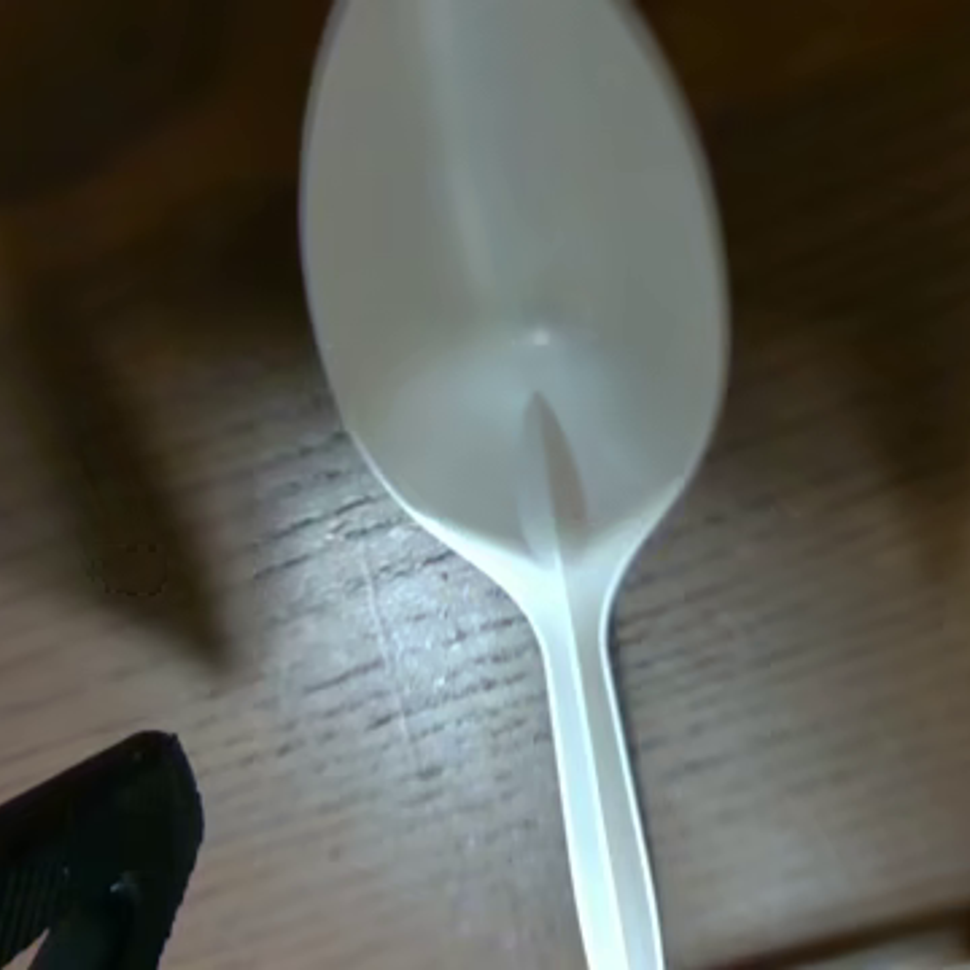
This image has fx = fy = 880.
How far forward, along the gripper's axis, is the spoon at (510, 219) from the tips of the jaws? 0.018 metres from the fingertips.
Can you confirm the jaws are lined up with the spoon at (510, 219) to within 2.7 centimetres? no
